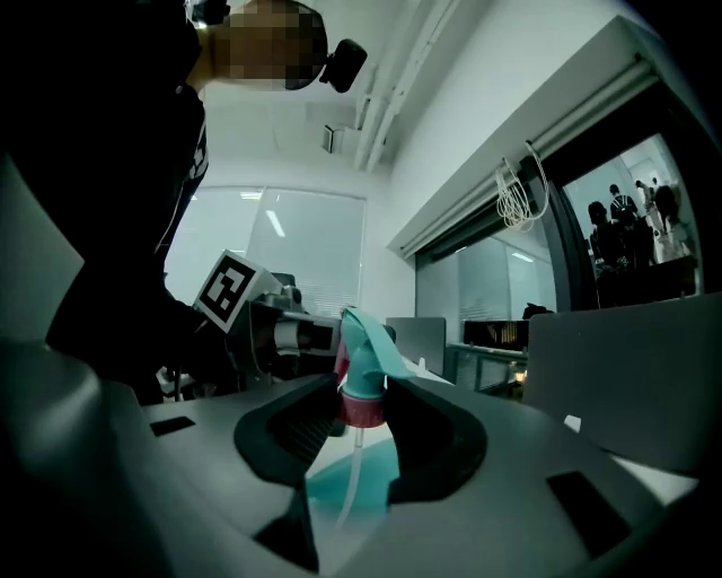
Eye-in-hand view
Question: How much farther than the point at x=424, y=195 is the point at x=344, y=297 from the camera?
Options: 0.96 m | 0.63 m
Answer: 0.63 m

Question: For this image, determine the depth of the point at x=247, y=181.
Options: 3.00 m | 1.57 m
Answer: 1.57 m

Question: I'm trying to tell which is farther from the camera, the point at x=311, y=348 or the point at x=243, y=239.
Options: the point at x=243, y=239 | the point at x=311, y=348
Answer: the point at x=243, y=239

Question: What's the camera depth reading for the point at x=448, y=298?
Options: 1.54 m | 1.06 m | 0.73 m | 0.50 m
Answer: 1.54 m

